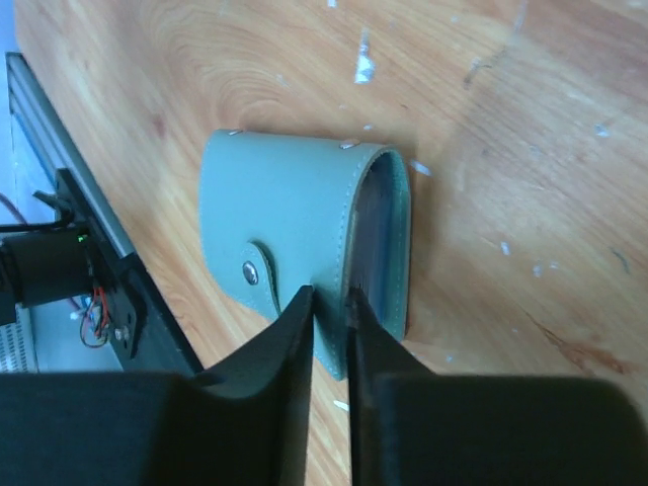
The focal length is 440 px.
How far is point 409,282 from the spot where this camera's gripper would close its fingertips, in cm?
2.7

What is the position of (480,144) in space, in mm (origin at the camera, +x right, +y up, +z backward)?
(46, 29, -124)

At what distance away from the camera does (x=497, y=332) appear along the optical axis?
0.131m

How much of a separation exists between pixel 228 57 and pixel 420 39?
111 millimetres

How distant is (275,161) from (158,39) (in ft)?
0.510

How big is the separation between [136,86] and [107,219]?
141mm

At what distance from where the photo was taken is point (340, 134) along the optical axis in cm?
16.5

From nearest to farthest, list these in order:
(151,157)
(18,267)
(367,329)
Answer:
(367,329)
(151,157)
(18,267)

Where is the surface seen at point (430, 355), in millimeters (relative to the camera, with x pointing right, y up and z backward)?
(38, -40, -153)

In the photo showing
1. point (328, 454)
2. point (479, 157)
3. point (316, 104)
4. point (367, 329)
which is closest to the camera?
point (367, 329)

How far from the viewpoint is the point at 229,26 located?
8.03 inches

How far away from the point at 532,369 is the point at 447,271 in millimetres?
38

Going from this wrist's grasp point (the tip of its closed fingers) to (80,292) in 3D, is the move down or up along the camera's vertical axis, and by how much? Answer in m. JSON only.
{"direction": "down", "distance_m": 0.025}

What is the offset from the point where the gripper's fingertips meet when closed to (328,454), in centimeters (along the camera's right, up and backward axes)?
(-0.1, -8.3, -5.9)

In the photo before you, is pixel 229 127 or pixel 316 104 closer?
pixel 316 104

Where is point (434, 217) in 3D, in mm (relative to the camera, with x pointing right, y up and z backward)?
(36, 8, -140)

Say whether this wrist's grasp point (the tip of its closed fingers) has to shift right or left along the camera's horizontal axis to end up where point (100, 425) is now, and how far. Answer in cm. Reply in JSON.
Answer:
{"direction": "left", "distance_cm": 2.0}

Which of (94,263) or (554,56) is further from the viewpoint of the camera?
(94,263)

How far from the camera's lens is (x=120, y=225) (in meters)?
0.381

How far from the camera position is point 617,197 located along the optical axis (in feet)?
0.330

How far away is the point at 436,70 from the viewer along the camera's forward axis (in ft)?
0.427

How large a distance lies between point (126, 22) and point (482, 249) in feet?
0.901

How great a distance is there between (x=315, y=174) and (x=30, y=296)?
329mm

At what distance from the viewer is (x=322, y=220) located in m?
0.135

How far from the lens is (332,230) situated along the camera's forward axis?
132 mm

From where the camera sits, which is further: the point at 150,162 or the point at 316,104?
the point at 150,162

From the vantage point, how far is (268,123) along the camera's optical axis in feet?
0.641
